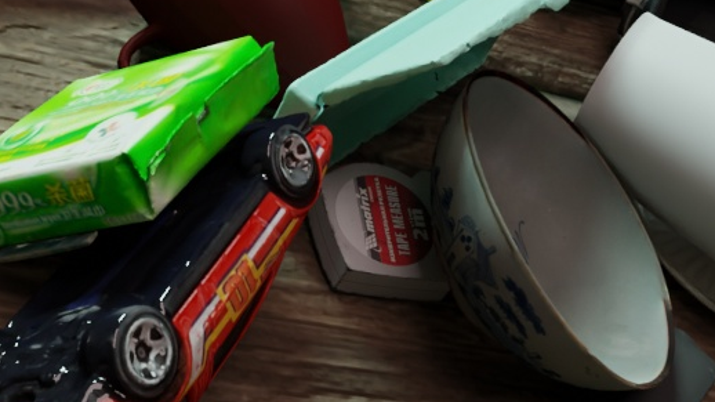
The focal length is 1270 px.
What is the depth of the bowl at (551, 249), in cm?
55.2
